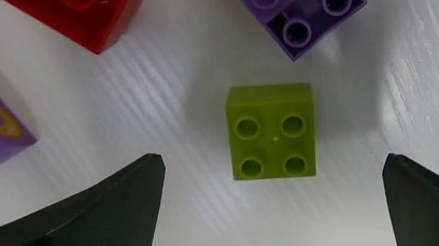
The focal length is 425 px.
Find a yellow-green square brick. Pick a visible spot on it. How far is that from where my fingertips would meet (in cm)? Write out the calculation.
Where the fingertips would meet: pixel (272, 165), depth ≈ 14.9 cm
Yellow-green square brick: pixel (272, 131), depth ≈ 15.2 cm
Forward = object depth - fingertip depth = 15.2 - 14.9 = 0.3 cm
Right of the fingertips ≈ 0.0 cm
Down from the fingertips ≈ -1.2 cm
Distance = √(forward² + right² + down²) = √(0.3² + 0.0² + (-1.2)²) = 1.2 cm
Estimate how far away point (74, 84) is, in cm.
16.5
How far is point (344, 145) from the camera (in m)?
0.17
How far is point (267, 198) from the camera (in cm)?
18.4
